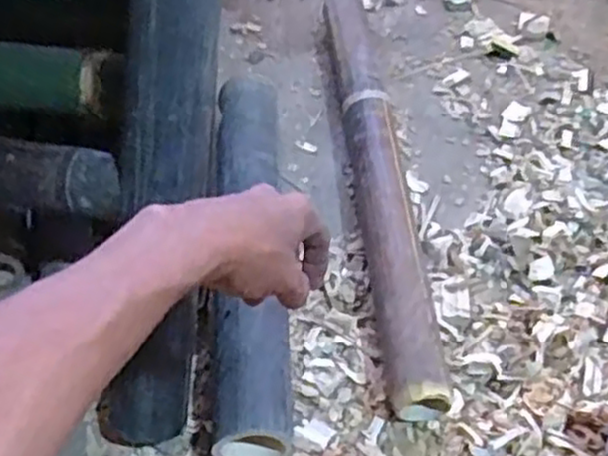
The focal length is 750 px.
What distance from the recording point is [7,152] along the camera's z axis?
0.651 m

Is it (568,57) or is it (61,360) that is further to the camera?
(568,57)

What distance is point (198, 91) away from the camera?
0.604 metres

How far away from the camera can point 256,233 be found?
0.386 metres

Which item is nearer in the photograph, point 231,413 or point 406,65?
point 231,413

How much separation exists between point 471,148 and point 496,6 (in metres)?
0.284

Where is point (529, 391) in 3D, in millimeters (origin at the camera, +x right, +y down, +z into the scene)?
(219, 159, 723)

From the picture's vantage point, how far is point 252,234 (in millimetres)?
384

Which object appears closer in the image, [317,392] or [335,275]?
[317,392]

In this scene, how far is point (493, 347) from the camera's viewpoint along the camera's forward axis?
0.754 metres

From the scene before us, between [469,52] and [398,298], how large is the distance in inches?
17.93

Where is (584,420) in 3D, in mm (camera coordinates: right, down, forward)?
(263, 180, 697)

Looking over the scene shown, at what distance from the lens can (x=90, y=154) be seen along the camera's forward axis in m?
0.643

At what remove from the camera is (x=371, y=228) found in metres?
0.804

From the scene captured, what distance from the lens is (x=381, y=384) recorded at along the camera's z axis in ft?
2.442

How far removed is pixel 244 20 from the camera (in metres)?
1.093

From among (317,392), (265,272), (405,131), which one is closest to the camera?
(265,272)

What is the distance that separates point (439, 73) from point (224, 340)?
50.6cm

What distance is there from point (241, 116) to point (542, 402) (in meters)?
0.459

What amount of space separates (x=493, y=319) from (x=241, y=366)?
0.899ft

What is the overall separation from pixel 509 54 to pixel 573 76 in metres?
0.090

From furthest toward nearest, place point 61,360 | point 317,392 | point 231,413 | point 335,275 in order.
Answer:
1. point 335,275
2. point 317,392
3. point 231,413
4. point 61,360

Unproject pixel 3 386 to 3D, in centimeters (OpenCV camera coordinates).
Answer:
(-10.3, 5.4, 25.7)
